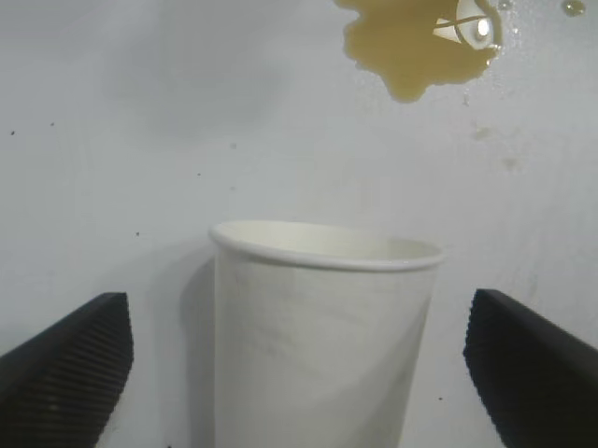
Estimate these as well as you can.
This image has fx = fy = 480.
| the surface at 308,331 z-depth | 0.109 meters |
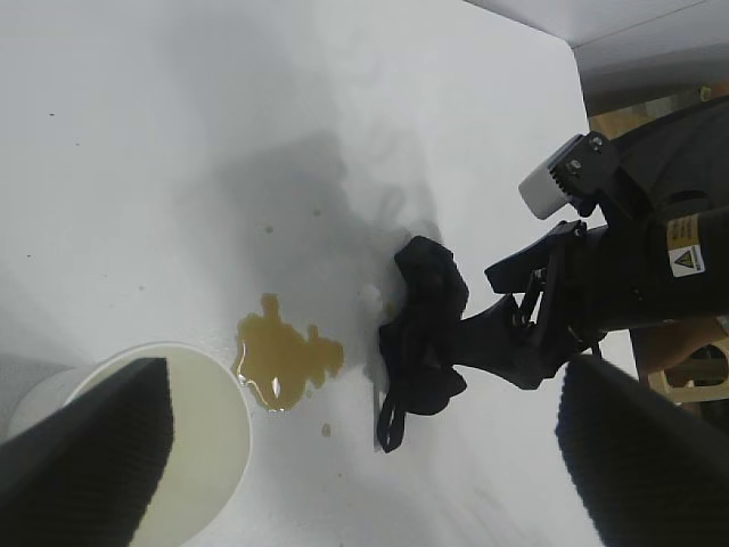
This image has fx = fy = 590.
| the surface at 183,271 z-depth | 0.292 meters |
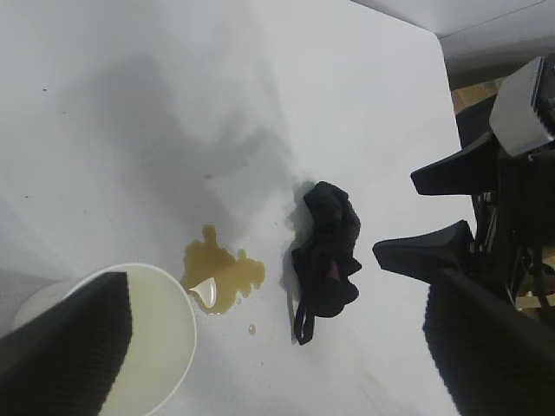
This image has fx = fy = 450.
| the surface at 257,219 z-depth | 0.366 meters |
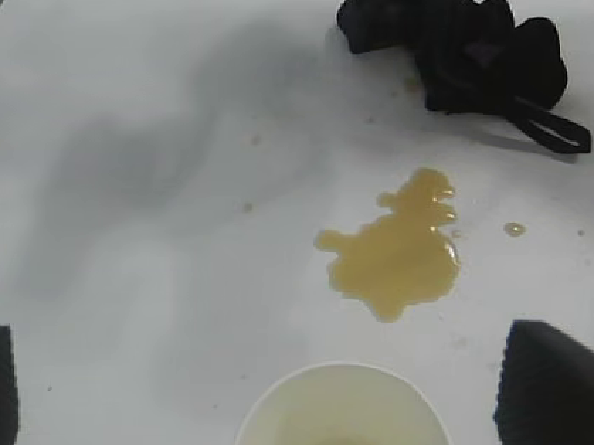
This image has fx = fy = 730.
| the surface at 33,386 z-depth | 0.316 meters |
